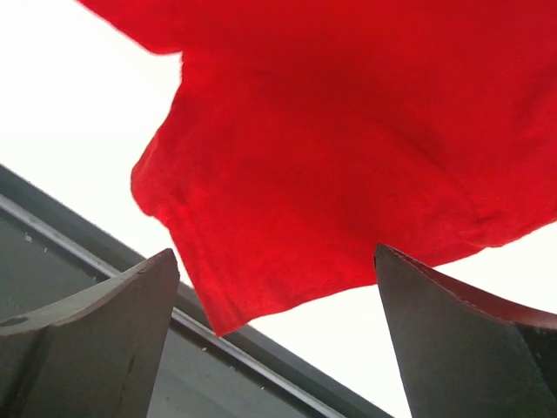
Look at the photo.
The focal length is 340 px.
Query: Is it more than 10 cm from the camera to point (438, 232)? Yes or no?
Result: Yes
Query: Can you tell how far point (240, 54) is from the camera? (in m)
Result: Approximately 0.186 m
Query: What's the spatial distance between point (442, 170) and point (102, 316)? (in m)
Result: Approximately 0.179 m
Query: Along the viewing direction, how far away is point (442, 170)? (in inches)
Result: Approximately 7.5 in
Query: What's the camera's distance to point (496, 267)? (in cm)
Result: Approximately 20.4 cm
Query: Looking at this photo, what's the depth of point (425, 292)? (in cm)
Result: Approximately 9.9 cm
